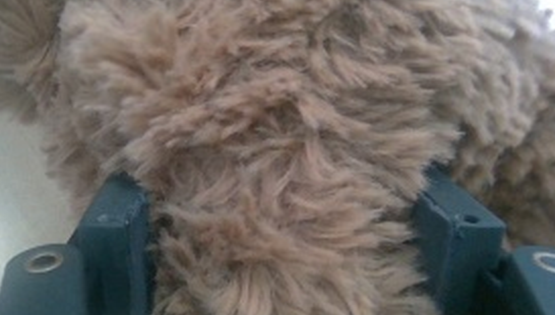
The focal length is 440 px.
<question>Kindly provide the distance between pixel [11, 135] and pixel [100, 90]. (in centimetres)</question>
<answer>13 centimetres</answer>
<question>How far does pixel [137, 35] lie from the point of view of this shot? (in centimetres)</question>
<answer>8 centimetres</answer>
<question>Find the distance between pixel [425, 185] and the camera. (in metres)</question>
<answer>0.09 metres</answer>
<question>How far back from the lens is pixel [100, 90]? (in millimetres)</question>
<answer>82 millimetres</answer>
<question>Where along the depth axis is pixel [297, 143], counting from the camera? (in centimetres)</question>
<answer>8 centimetres</answer>
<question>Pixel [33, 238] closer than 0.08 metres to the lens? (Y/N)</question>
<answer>N</answer>
